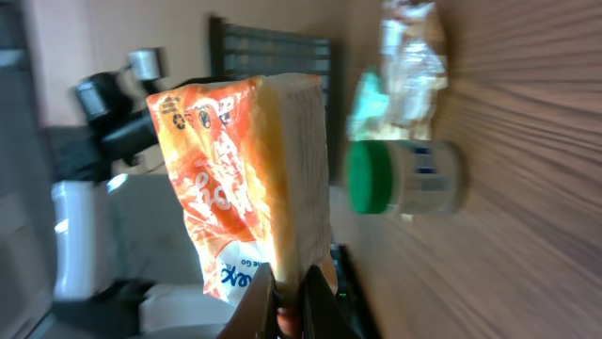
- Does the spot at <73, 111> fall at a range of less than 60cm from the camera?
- No.
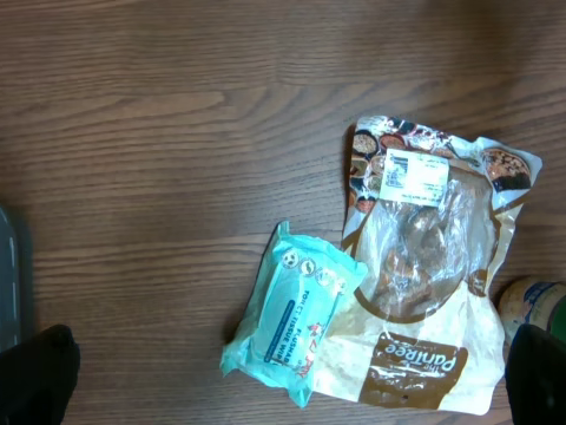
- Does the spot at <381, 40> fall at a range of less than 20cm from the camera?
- No.
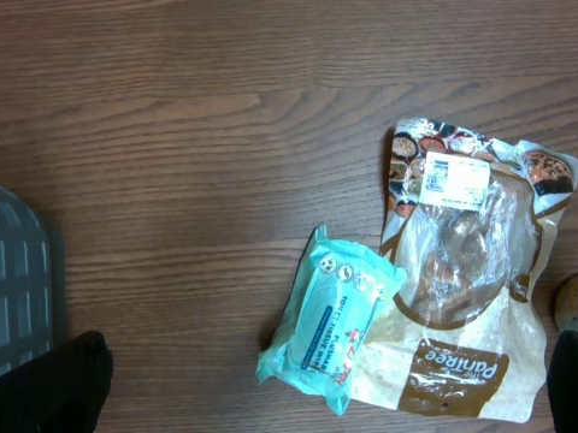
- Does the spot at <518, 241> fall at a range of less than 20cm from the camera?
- No.
